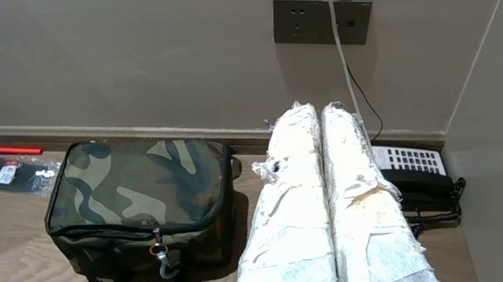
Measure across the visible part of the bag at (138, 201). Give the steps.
Real size ≈ 27.1 cm
Edges: (137, 143), (141, 281)
Size in the image = √((141 − 137)² + (281 − 143)²) = 138 px
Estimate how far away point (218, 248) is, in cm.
75.3
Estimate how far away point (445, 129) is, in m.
0.95
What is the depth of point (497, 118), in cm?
71.7
